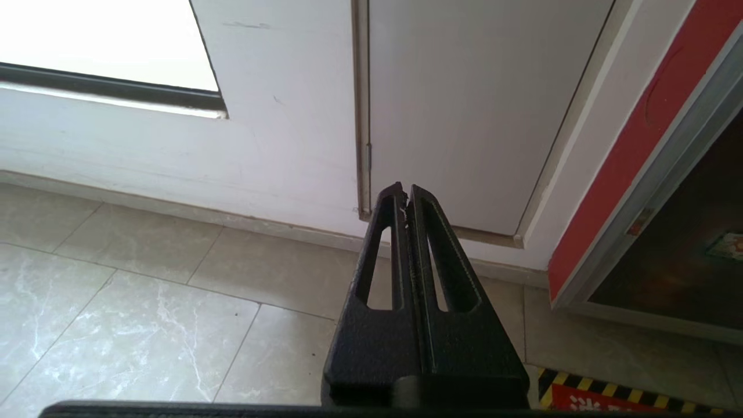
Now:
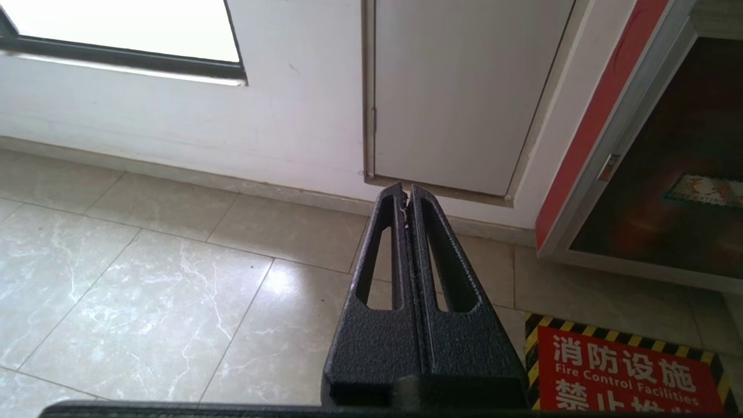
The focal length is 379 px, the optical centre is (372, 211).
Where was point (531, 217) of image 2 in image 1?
[544, 258]
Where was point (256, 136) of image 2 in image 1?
[240, 170]
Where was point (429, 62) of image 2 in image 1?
[430, 96]
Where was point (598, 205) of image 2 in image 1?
[623, 259]
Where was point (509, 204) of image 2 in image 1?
[519, 245]
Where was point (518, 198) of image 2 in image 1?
[528, 239]
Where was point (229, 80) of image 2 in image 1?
[207, 111]
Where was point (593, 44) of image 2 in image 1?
[621, 81]
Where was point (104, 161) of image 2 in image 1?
[78, 191]
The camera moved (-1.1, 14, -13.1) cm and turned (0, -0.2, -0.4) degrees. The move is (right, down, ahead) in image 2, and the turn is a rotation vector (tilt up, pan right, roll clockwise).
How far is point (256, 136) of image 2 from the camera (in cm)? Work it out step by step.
In image 1: (240, 170)
Lens distortion: small
Without the rotation = (240, 170) rotated by (0, 0.2, 0.4) degrees = (242, 169)
Shift in y = 169 − 136 = 33 px
Pixels from centre = 169 − 211 = -42 px
Depth = (focal length × move down − pixels from centre × move ahead) / shift = (379 × 14 − (-42) × (-13.1)) / 33 = (5306 − 550.2) / 33 = 4755.8 / 33 = 144.1 cm
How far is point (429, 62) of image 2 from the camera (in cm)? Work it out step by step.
In image 1: (430, 96)
Lens distortion: small
Without the rotation = (430, 96) rotated by (0, 0.2, 0.4) degrees = (432, 96)
Shift in y = 96 − 62 = 34 px
Pixels from centre = 96 − 211 = -115 px
Depth = (focal length × move down − pixels from centre × move ahead) / shift = (379 × 14 − (-115) × (-13.1)) / 34 = (5306 − 1506.5) / 34 = 3799.5 / 34 = 111.8 cm
